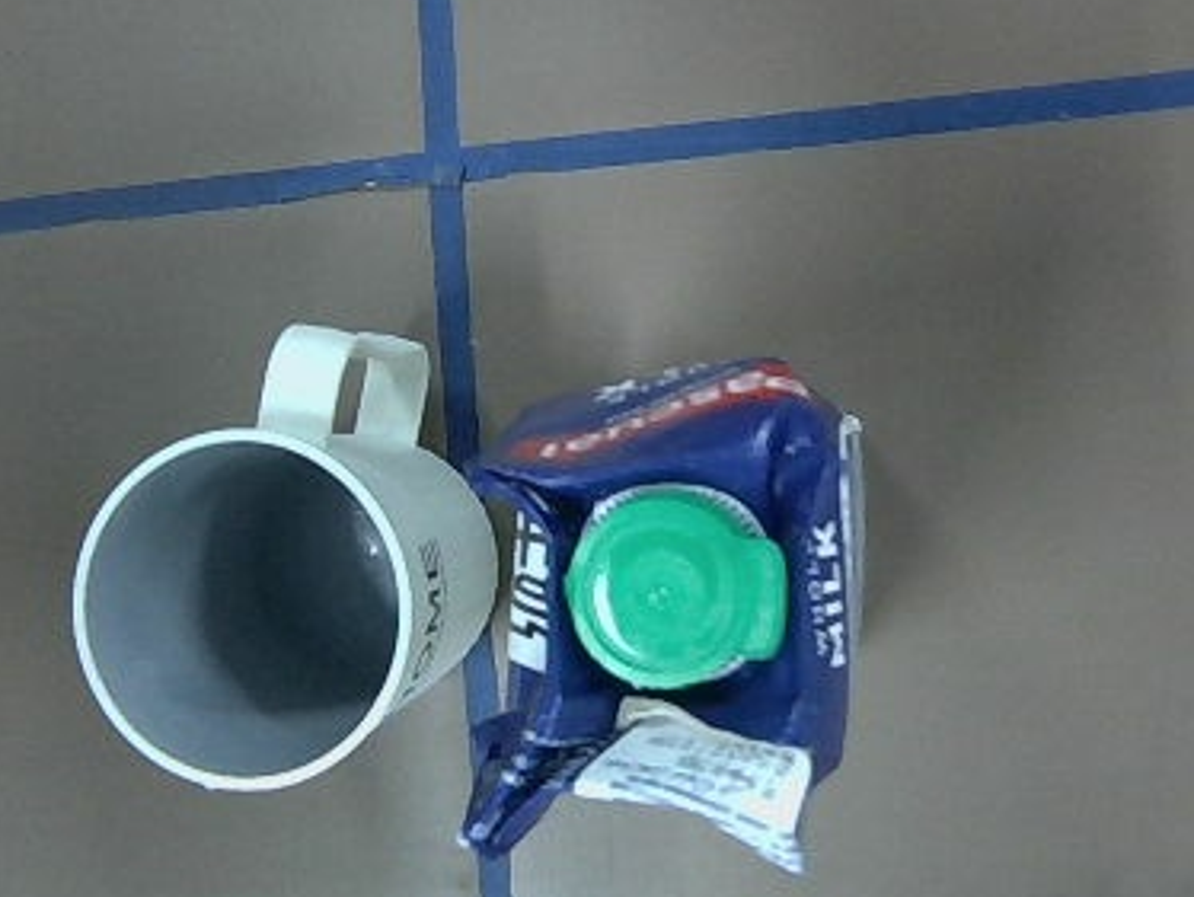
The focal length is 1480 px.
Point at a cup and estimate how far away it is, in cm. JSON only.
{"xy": [288, 572], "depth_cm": 43.3}
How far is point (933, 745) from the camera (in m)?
0.417
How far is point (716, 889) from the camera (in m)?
0.427
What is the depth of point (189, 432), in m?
0.442
